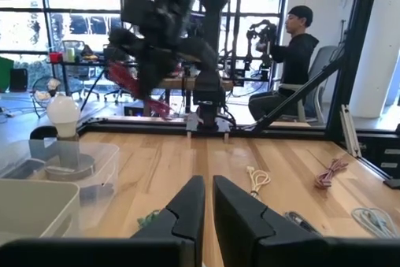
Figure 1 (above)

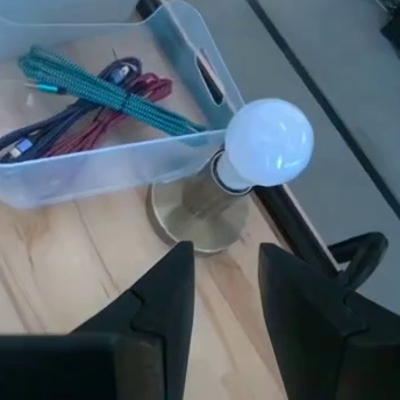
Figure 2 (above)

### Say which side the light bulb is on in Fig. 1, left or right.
Left

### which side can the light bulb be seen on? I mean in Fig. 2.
Right

